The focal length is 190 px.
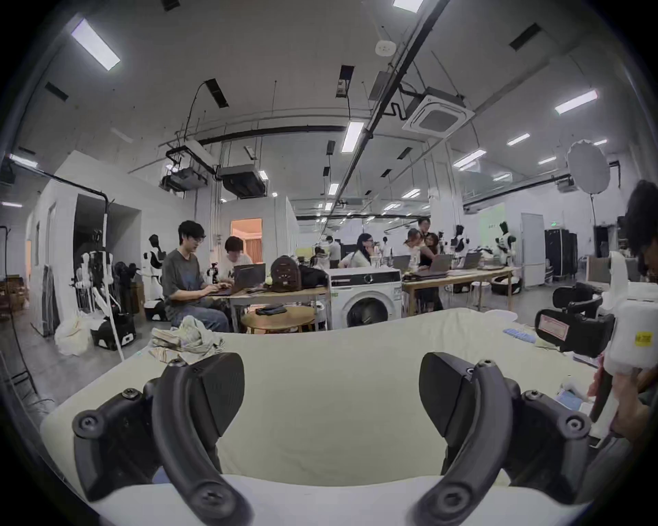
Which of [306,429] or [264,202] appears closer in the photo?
[306,429]

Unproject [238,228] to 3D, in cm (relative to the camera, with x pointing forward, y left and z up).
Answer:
(592.5, 301.4, 116.8)

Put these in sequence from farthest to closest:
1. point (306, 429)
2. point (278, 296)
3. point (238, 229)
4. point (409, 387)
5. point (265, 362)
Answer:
point (238, 229) → point (278, 296) → point (265, 362) → point (409, 387) → point (306, 429)

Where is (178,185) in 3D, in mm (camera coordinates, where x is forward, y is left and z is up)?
(4356, 4491, 2349)

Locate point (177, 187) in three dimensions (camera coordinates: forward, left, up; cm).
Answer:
(445.7, 462.3, 232.9)

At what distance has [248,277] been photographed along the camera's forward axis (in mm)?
1574

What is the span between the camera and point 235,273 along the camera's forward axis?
4.891ft

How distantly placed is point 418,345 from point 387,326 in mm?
302

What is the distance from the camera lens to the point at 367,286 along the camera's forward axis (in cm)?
149.6

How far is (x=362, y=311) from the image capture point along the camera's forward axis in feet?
5.06

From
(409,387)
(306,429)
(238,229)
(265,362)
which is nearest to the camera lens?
(306,429)

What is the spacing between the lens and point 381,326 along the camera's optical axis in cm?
106.6

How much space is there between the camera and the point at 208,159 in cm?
362.2

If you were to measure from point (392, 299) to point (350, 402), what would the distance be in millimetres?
1155

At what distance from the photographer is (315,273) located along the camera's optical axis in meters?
1.60

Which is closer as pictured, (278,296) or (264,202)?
(278,296)

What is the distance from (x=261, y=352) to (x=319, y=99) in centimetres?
562.1

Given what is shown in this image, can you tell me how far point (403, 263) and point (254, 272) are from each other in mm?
1506

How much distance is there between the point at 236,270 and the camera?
150.6 centimetres

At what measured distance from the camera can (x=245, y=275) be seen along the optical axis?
1557 millimetres

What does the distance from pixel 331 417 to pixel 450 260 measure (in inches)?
83.68

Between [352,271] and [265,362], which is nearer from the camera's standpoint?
[265,362]

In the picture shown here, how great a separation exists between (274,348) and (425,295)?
206.2cm
